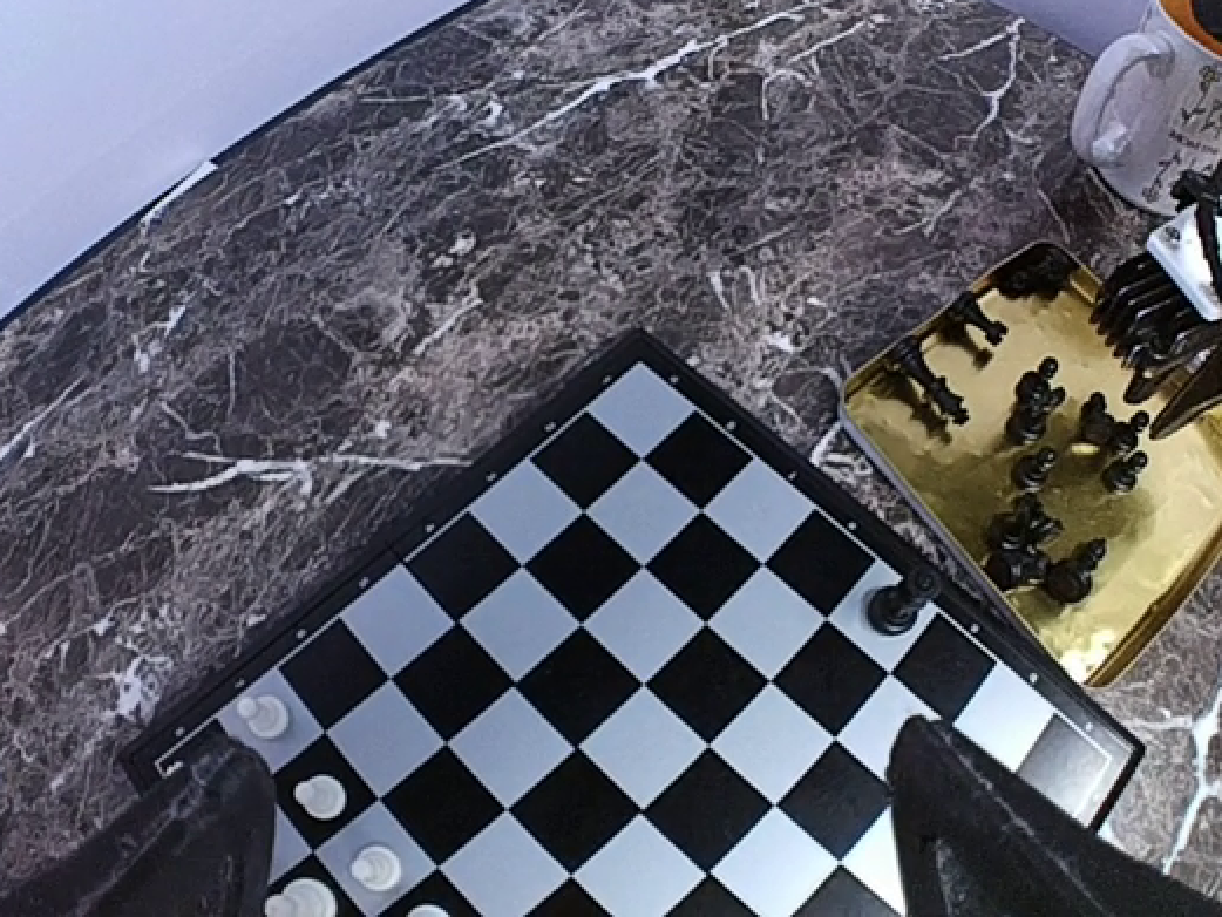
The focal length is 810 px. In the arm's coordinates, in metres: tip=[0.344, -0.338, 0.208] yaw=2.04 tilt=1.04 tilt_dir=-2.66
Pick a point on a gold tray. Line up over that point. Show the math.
Gold tray: at (1176, 524)
Where the gripper would land: (600, 829)
Error right in the picture ≈ 0.268 m
Error up in the picture ≈ 0.093 m
Picture right, in the arm's axes = (cos(yaw), sin(yaw)) = (cos(2.04), sin(2.04)) = (-0.452, 0.892)
Picture up, in the arm's axes = (-sin(yaw), cos(yaw)) = (-0.892, -0.452)
Move = error right · picture right + error up · picture up = 0.268 · (-0.452, 0.892) + 0.093 · (-0.892, -0.452) = (-0.204, 0.197) m
Goal = tip + move = (0.344, -0.338) + (-0.204, 0.197) = (0.140, -0.141) m
Length of the move = √((-0.204)² + 0.197²) = 0.284 m
Already lined up (within 0.02 m)? 0.284 ≥ 0.02, so no
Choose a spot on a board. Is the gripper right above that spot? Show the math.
Board: at (601, 688)
Where the gripper would land: (600, 829)
Error right in the picture ≈ 0.002 m
Error up in the picture ≈ 0.050 m
Picture right, in the arm's axes = (cos(yaw), sin(yaw)) = (cos(2.04), sin(2.04)) = (-0.452, 0.892)
Picture up, in the arm's axes = (-sin(yaw), cos(yaw)) = (-0.892, -0.452)
Move = error right · picture right + error up · picture up = 0.002 · (-0.452, 0.892) + 0.050 · (-0.892, -0.452) = (-0.046, -0.021) m
Goal = tip + move = (0.344, -0.338) + (-0.046, -0.021) = (0.298, -0.359) m
Length of the move = √((-0.046)² + (-0.021)²) = 0.051 m
Lined up (within 0.02 m)? 0.051 ≥ 0.02, so no
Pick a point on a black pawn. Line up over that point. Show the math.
Black pawn: at (894, 606)
Where the gripper would land: (600, 829)
Error right in the picture ≈ 0.106 m
Error up in the picture ≈ 0.067 m
Picture right, in the arm's axes = (cos(yaw), sin(yaw)) = (cos(2.04), sin(2.04)) = (-0.452, 0.892)
Picture up, in the arm's axes = (-sin(yaw), cos(yaw)) = (-0.892, -0.452)
Move = error right · picture right + error up · picture up = 0.106 · (-0.452, 0.892) + 0.067 · (-0.892, -0.452) = (-0.108, 0.064) m
Goal = tip + move = (0.344, -0.338) + (-0.108, 0.064) = (0.236, -0.274) m
Length of the move = √((-0.108)² + 0.064²) = 0.126 m
Already lined up (within 0.02 m)? 0.126 ≥ 0.02, so no
